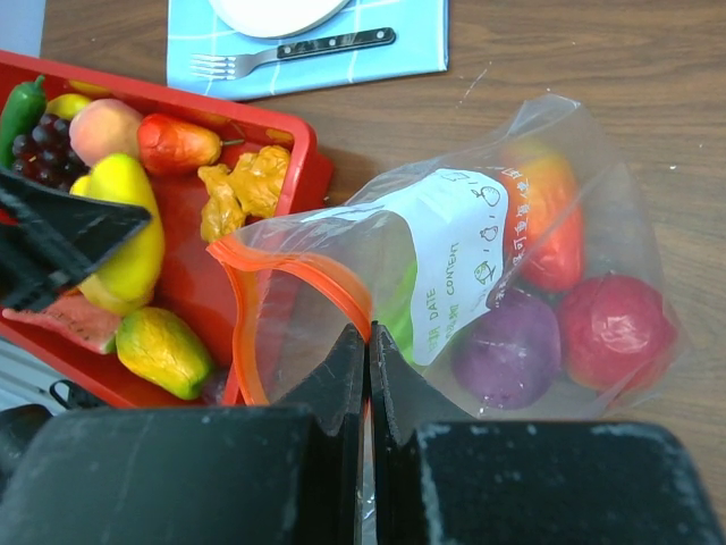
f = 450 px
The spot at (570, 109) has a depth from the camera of 0.34 m.
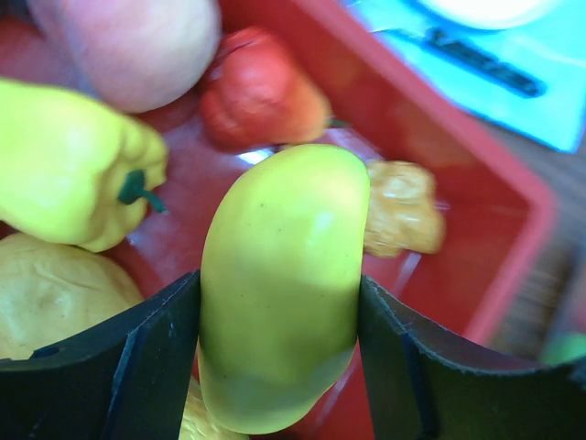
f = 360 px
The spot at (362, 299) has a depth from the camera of 0.13 m.
